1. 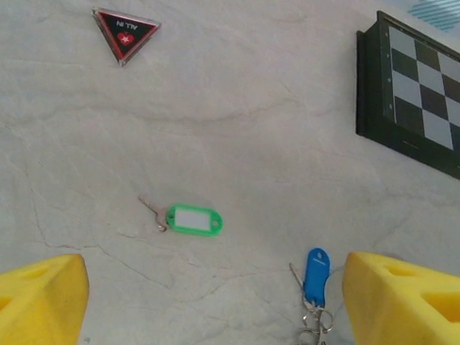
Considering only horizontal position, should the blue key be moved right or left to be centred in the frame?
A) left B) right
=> A
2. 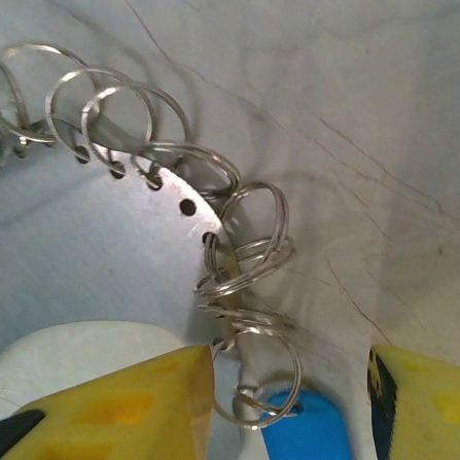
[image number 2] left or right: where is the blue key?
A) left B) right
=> B
